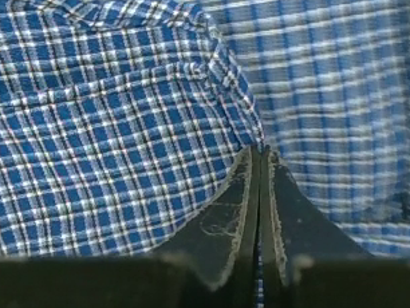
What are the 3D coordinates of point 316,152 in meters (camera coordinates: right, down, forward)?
(0.035, -0.001, 0.163)

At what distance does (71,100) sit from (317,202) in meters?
0.083

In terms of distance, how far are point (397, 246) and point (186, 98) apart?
0.277ft

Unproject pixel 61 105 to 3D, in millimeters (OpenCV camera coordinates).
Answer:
(-42, -15, 161)

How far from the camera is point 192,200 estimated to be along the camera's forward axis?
168 mm

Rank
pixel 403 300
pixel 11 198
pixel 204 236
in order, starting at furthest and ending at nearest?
1. pixel 11 198
2. pixel 204 236
3. pixel 403 300

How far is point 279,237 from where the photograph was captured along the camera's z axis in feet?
0.288

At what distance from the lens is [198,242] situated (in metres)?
0.087

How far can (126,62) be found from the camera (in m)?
0.155

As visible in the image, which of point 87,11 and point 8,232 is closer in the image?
point 87,11

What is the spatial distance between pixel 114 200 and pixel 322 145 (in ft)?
0.219

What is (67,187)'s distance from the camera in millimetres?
169

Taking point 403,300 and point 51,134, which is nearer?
point 403,300

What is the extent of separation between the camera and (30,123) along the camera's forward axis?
6.42 inches

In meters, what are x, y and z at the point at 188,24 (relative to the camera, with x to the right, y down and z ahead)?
(-0.005, -0.037, 0.148)

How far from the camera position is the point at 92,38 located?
0.153 m

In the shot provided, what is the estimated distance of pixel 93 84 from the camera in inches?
6.24

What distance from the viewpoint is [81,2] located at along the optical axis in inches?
5.92

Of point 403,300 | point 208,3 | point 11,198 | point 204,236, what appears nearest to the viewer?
point 403,300

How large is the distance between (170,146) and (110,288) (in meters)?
0.128

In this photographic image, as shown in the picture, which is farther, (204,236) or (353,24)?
(353,24)

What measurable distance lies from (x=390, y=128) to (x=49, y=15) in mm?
108
